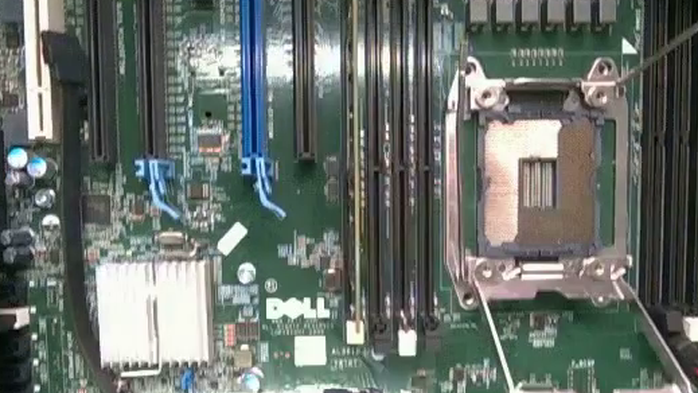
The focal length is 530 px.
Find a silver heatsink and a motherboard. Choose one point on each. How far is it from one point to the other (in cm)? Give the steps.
Silver heatsink: pixel (153, 304), depth ~ 21.2 cm
Motherboard: pixel (369, 171), depth ~ 21.5 cm
Offset across the image ~ 10.2 cm
Depth offset = 21.5 - 21.2 = 0.3 cm
Straight-line distance = sqrt(offset across the image**2 + depth offset**2) = sqrt(10.2**2 + 0.3**2) = 10.2 cm
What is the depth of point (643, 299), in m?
0.217
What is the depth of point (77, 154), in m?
0.207
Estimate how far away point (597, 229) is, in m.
0.217
